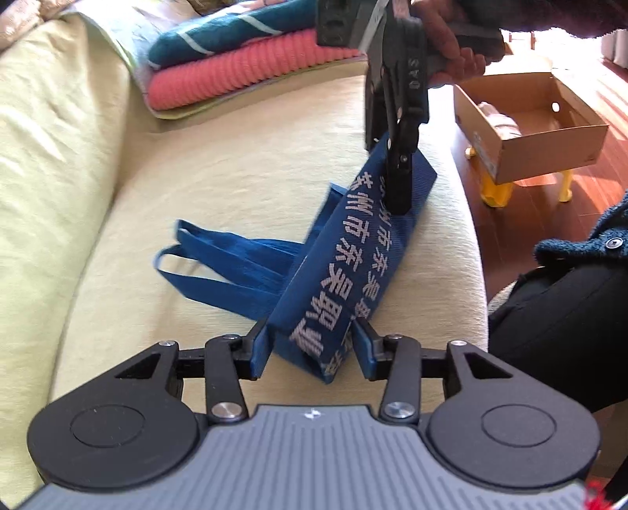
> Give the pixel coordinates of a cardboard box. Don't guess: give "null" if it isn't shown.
(538, 118)
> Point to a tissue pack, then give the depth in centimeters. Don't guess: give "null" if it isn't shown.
null
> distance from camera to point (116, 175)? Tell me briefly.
Depth: 45.4 centimeters.
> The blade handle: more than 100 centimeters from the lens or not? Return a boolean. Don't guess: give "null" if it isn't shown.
null
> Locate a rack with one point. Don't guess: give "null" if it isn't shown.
null
